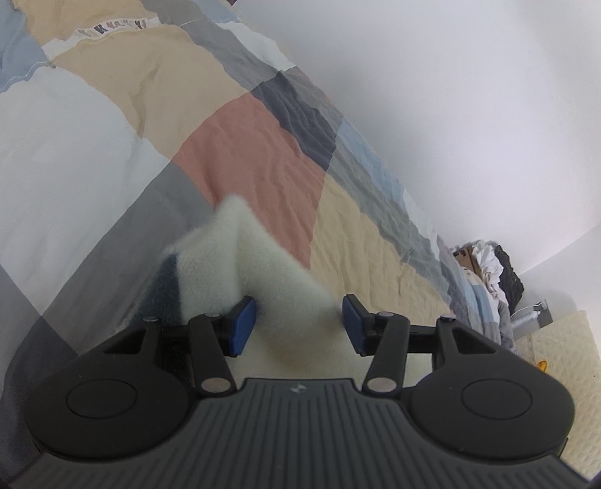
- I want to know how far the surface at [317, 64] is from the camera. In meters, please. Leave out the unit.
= 1.035
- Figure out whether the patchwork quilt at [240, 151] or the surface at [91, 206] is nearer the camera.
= surface at [91, 206]
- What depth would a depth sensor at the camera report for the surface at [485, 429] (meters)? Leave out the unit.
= 0.040
